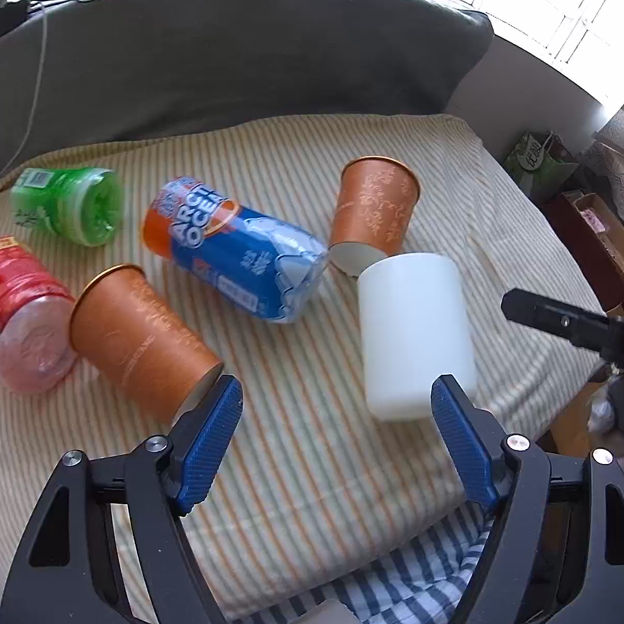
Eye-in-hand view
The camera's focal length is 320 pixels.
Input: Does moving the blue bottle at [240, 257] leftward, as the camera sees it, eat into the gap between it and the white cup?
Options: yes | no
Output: no
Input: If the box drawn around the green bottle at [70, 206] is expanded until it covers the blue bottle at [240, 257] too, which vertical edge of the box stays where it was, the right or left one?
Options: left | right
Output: left
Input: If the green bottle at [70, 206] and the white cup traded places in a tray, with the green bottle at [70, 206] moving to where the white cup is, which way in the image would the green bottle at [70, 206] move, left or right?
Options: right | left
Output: right
